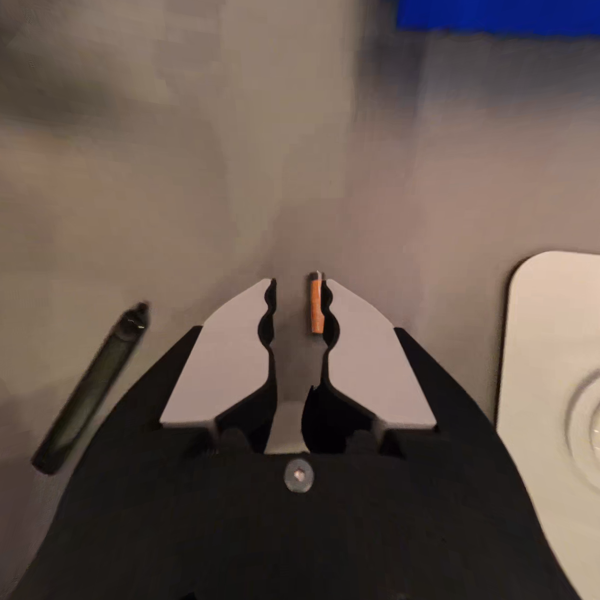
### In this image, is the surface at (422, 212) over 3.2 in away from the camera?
yes

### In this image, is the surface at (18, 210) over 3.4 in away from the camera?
yes

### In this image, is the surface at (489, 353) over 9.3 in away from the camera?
no

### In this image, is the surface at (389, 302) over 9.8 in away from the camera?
no

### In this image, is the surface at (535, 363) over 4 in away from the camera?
yes

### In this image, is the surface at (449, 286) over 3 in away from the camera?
yes

